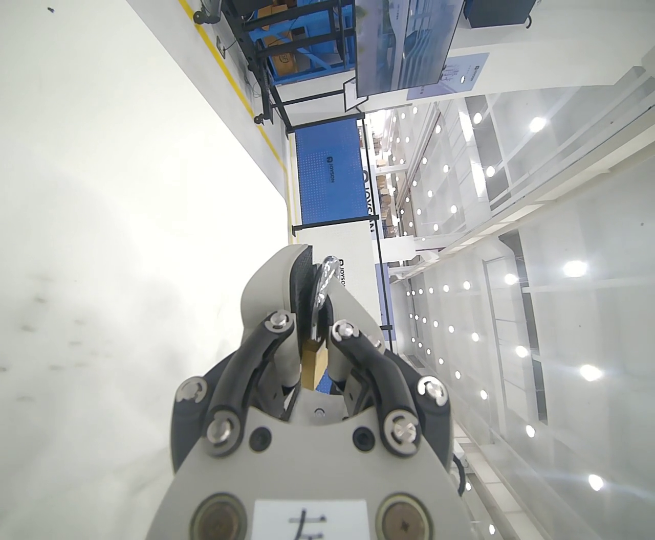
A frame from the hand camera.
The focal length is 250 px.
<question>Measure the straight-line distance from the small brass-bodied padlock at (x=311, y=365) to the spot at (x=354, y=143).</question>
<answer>360.4 centimeters.</answer>
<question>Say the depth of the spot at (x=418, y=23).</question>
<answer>178.5 centimeters.</answer>
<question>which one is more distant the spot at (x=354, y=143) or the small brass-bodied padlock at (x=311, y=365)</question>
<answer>The spot at (x=354, y=143).</answer>
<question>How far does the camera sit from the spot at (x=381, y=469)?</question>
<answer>5.7 centimeters.</answer>
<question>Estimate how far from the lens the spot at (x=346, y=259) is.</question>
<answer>308.5 centimeters.</answer>
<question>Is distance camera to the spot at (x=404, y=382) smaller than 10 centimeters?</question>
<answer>Yep.</answer>
